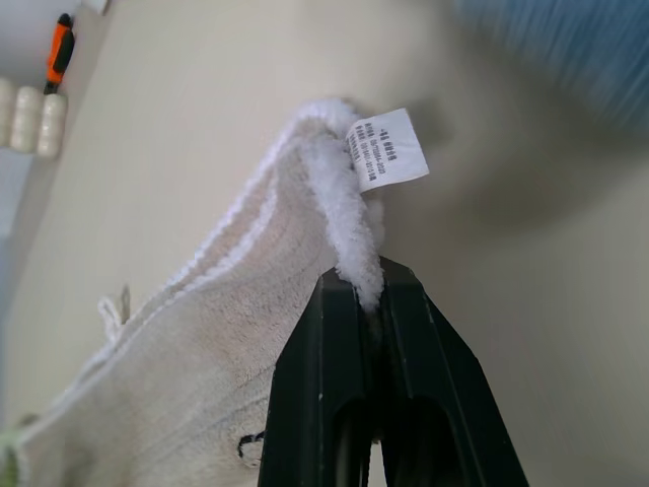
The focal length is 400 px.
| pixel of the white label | (387, 149) |
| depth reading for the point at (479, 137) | 0.10 meters |
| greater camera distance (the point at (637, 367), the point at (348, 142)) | The point at (348, 142) |
